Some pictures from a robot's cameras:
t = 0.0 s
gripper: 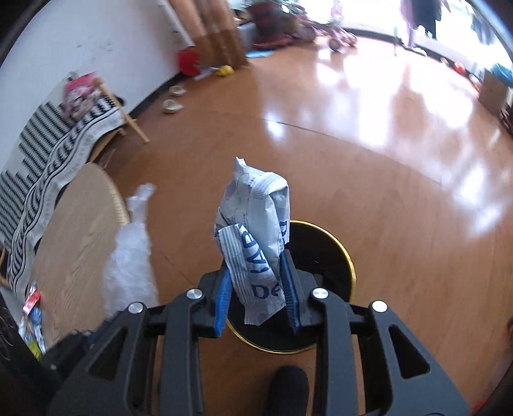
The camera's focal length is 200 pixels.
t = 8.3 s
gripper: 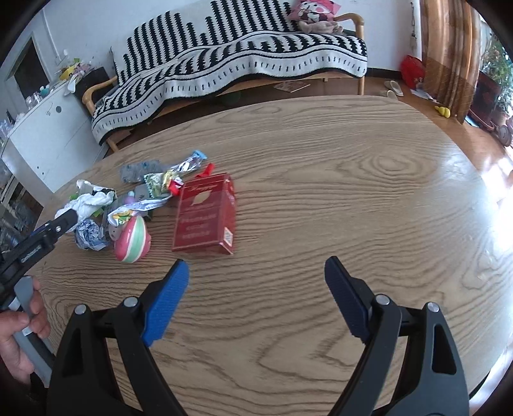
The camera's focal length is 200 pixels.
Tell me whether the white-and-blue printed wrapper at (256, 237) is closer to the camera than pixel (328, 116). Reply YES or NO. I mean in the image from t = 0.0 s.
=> YES
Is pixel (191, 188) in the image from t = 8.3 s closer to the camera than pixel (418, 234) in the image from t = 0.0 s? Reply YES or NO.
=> YES
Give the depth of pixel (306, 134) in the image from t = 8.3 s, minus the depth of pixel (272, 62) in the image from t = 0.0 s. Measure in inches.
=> -43.1
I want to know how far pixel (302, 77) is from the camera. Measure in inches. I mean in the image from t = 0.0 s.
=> 43.1
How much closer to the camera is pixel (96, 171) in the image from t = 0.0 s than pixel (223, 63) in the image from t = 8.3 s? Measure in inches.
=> 15.3
